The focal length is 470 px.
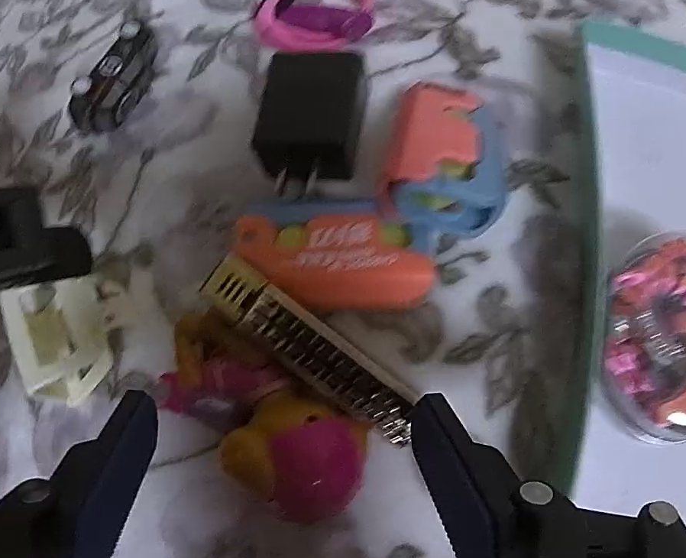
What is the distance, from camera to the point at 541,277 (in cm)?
16.9

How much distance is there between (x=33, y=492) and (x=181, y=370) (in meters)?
0.087

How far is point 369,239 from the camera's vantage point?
16.1cm

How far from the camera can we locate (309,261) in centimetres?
16.0

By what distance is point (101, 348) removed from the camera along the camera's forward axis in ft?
0.528

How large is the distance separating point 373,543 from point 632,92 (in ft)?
0.760

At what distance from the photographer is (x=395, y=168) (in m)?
0.148

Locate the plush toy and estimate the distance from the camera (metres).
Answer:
(297, 458), 0.122 metres

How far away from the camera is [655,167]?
0.176m

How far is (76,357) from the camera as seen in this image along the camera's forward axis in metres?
0.153

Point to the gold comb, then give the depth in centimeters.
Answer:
[310, 345], 13.8 centimeters

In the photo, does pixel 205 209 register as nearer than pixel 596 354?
No

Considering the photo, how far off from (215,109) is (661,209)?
0.216 meters

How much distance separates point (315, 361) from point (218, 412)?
0.113 feet

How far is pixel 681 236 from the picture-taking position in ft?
0.448

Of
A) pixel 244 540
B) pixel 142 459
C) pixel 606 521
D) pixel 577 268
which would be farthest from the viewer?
pixel 577 268

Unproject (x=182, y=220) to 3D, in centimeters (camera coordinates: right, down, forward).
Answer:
(-7.0, -2.6, 19.7)

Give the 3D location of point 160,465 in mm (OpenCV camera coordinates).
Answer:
(-67, 71, 158)

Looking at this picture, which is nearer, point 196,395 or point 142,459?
point 142,459
